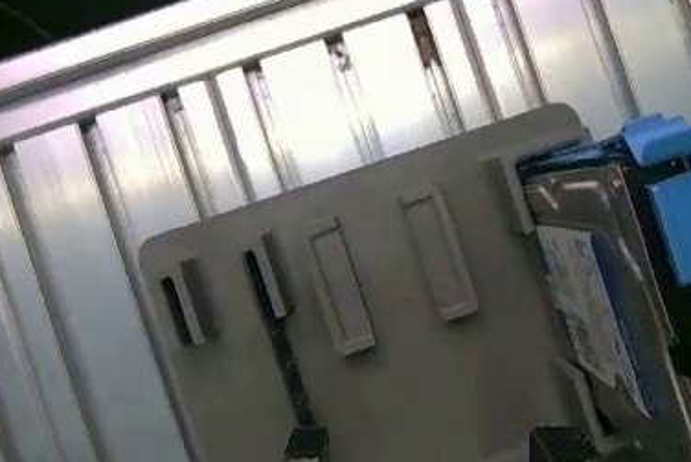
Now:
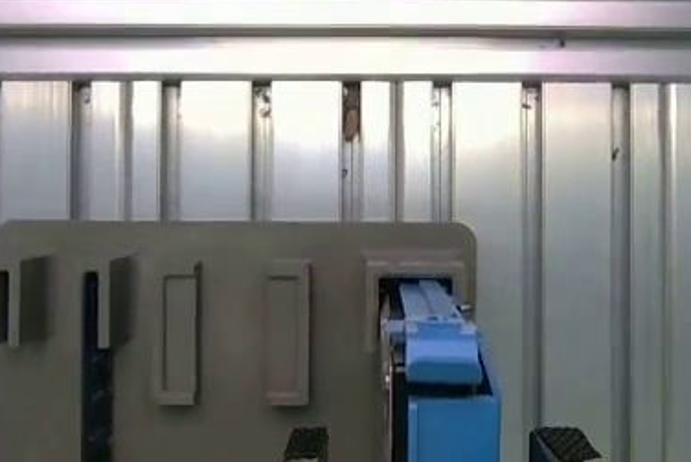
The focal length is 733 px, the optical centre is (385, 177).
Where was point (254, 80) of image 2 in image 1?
[325, 37]
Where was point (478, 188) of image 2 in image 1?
[561, 67]
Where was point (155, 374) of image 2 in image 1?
[332, 329]
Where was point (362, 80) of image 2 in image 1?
[424, 4]
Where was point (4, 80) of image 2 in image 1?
[97, 114]
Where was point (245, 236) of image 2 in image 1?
[368, 179]
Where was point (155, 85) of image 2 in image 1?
[237, 72]
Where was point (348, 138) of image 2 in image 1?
[427, 64]
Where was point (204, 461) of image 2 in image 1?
[401, 395]
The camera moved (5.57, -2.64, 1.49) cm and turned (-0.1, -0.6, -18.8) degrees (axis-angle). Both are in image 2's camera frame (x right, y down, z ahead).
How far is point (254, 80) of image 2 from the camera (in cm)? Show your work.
In image 1: (325, 37)
Lens distortion: small
With the camera's turn undone = (325, 37) rotated by (0.1, 0.6, 18.8) degrees = (381, 25)
Shift in x = 381 − 254 = 127 px
Pixels from centre = 381 − 385 = -4 px
Depth = (focal length × move right − pixels from centre × move ahead) ÷ shift = (733 × 5.57 − (-4) × 1.49) ÷ 127 = (4082.81 − (-5.96)) ÷ 127 = 4088.77 ÷ 127 = 32.2 cm
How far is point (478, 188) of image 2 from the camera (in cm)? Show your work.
In image 1: (561, 67)
Lens distortion: small
With the camera's turn undone = (561, 67) rotated by (0.1, 0.6, 18.8) degrees = (595, 129)
Shift in x = 595 − 478 = 117 px
Pixels from centre = 595 − 385 = 210 px
Depth = (focal length × move right − pixels from centre × move ahead) ÷ shift = (733 × 5.57 − 210 × 1.49) ÷ 117 = (4082.81 − 312.9) ÷ 117 = 3769.91 ÷ 117 = 32.2 cm
